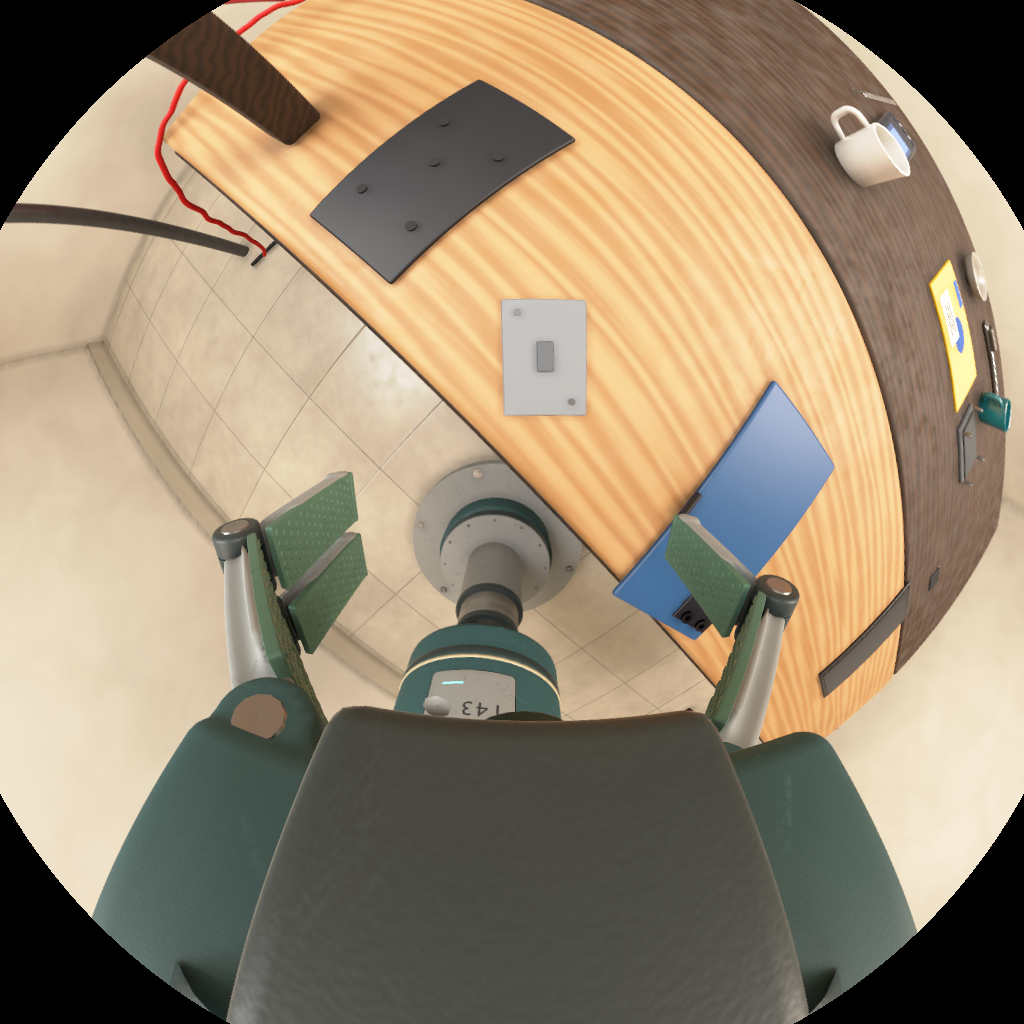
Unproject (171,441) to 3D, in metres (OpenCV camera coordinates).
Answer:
(-1.529, -0.317, 1.032)

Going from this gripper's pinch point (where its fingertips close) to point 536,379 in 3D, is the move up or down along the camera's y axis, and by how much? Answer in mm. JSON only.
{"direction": "up", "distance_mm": 119}

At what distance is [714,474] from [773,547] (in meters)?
0.136

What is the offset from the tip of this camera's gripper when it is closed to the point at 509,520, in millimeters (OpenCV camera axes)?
(-8, 13, 798)

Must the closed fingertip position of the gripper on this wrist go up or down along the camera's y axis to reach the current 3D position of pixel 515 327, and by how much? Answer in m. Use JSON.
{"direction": "up", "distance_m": 0.160}

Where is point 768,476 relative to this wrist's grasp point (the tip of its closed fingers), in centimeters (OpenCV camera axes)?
(26.4, -4.7, 12.1)

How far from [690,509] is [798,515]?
0.163 metres

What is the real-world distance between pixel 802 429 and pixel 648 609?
262mm

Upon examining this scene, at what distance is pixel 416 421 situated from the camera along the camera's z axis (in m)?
1.027

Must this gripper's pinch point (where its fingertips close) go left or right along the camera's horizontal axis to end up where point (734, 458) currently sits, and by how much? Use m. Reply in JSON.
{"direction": "right", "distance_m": 0.213}

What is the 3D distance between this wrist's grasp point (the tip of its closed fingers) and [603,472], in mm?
162

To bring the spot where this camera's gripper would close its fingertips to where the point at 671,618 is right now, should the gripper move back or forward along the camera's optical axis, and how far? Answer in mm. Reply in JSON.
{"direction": "forward", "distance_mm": 188}

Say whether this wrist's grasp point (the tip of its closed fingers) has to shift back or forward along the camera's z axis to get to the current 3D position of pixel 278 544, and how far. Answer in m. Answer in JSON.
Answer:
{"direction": "back", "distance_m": 0.070}

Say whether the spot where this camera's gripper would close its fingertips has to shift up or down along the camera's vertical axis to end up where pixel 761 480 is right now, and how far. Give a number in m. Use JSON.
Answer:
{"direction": "up", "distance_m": 0.043}

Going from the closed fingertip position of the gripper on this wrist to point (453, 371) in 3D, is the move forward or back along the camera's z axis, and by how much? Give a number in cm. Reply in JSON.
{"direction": "forward", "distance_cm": 10.1}

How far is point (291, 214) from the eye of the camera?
20.7 cm

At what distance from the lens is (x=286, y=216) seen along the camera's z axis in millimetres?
208

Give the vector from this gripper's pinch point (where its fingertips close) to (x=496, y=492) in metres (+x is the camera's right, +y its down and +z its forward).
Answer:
(-0.048, -0.069, 0.888)

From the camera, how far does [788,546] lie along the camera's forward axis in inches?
13.24

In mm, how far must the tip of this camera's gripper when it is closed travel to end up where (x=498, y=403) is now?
151
